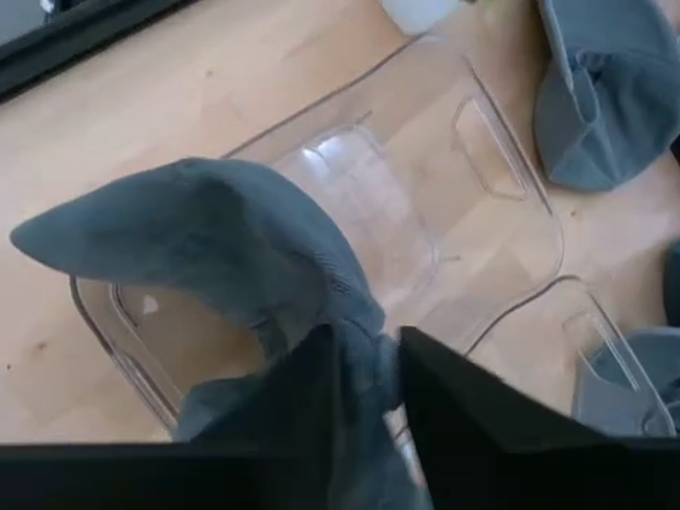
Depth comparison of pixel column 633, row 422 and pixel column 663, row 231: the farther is pixel column 663, row 231.
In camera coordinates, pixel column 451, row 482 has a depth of 7.4 centimetres.
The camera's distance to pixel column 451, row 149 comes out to 40.6 centimetres.
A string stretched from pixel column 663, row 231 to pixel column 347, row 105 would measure 40.4 centimetres.
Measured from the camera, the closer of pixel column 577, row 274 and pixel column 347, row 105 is pixel column 347, row 105.
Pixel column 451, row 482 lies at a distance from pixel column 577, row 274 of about 44.2 centimetres.
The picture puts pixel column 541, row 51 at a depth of 47.0 centimetres.
